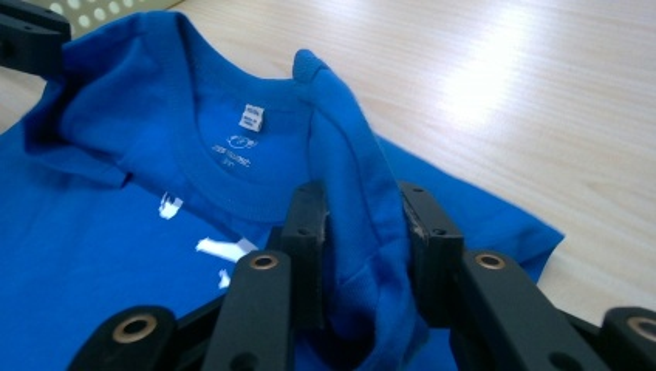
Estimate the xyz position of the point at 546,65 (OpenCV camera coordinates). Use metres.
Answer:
(0.172, -0.094, 0.262)

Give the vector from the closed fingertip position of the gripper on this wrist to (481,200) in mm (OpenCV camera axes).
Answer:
(69, 1, 56)

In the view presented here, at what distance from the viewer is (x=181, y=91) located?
189 millimetres

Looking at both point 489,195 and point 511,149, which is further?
point 511,149

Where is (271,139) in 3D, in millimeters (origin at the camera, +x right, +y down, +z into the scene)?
(-28, -23, 169)

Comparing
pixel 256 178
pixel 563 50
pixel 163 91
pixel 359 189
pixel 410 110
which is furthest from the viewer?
pixel 563 50

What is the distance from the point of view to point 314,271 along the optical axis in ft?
0.24

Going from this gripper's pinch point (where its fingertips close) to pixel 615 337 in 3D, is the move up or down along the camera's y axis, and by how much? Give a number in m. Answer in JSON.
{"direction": "down", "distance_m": 0.018}

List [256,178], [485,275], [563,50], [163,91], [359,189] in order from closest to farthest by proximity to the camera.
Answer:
[485,275], [359,189], [256,178], [163,91], [563,50]

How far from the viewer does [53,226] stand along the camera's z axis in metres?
0.18

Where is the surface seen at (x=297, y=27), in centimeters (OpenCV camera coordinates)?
(-2.8, -14.8, 31.4)

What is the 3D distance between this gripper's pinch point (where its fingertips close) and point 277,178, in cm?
6.0

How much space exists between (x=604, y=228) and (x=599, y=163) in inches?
1.93

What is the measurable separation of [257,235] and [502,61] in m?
0.24

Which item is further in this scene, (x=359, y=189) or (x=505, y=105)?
(x=505, y=105)

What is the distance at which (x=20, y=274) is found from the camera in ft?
0.53

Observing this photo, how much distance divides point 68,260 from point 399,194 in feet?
0.55

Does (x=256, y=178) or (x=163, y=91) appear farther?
(x=163, y=91)

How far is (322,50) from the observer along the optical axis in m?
0.29

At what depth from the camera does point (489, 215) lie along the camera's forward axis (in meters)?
0.16

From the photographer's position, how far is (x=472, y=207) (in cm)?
16.6

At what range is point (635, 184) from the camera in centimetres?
18.6

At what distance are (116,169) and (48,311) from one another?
3.26 inches

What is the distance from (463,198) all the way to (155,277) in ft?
0.51

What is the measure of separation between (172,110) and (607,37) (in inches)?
13.83

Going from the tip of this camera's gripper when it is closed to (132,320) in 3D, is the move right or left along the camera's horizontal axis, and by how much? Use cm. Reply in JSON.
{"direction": "left", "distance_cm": 4.1}

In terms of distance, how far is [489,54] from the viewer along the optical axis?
0.27 m
